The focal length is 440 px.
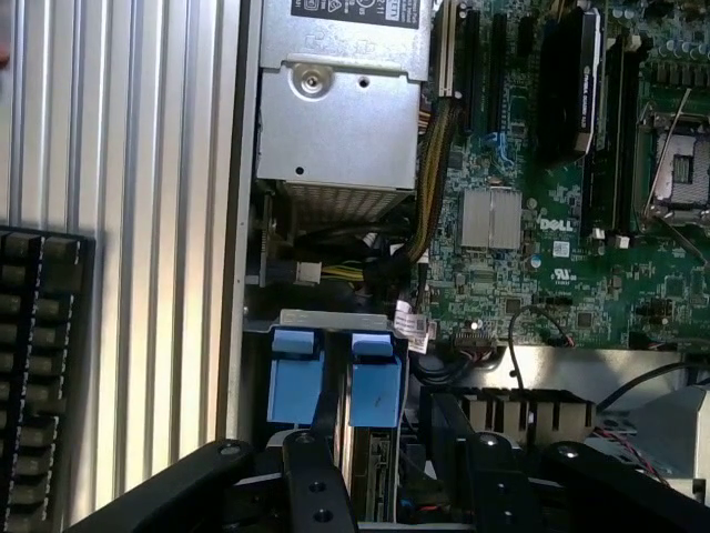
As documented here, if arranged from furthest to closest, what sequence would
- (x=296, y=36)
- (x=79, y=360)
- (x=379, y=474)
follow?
(x=79, y=360)
(x=379, y=474)
(x=296, y=36)

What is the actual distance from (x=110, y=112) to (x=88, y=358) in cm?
18.7

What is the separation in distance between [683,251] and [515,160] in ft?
0.511

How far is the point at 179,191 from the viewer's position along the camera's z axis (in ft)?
1.101

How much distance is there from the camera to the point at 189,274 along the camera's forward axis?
1.107 feet

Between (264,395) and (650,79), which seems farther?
(650,79)

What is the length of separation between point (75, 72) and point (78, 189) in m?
0.088

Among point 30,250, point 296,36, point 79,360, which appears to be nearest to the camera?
point 296,36

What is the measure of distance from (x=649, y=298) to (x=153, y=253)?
15.28 inches

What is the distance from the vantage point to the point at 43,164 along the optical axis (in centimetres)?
32.4

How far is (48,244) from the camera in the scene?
0.964 ft

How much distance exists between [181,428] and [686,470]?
1.134 ft

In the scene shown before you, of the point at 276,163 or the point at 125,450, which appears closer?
the point at 276,163

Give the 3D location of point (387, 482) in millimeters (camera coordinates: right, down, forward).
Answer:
(15, 93, 191)

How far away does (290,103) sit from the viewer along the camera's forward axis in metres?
0.170

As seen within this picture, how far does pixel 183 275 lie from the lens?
33.7 centimetres

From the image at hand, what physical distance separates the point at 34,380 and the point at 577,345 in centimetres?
39.2

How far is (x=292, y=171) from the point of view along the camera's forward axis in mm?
171

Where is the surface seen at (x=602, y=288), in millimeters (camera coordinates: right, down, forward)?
(193, 13, 337)

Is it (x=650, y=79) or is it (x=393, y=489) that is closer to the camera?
(x=393, y=489)

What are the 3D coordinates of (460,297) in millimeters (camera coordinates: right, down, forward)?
(80, 19, 328)

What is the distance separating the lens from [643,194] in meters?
0.337

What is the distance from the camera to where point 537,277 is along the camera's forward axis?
332 mm
